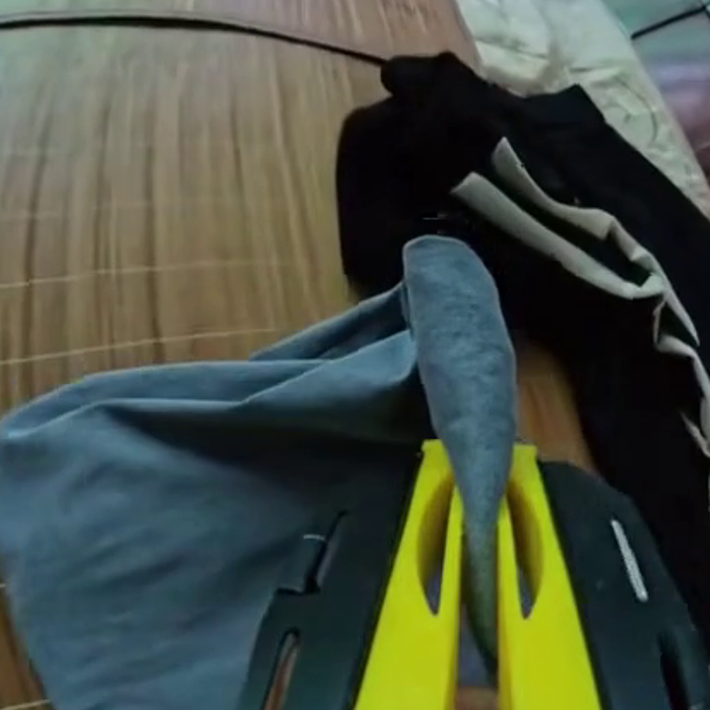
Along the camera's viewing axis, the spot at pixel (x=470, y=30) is 64.3 centimeters out.
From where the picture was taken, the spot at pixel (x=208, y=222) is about 36.0 centimeters away.
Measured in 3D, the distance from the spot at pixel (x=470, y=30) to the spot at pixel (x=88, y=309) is 65.4 centimeters.
